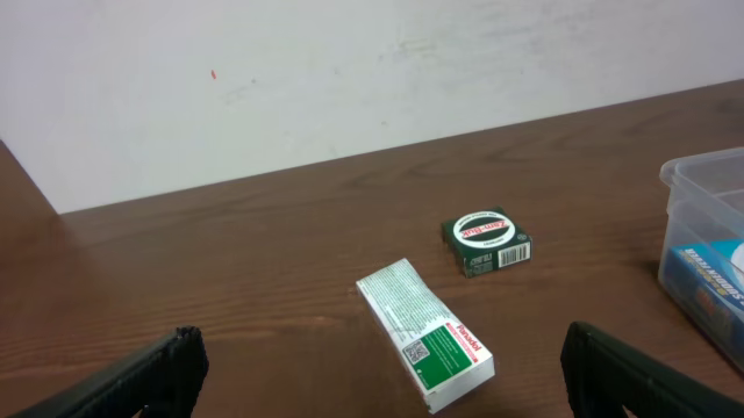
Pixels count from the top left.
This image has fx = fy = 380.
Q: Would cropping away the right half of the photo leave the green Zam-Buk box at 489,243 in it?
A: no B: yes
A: A
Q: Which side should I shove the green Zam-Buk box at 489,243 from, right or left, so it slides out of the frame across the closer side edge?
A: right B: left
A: B
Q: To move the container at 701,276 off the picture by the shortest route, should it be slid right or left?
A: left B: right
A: B
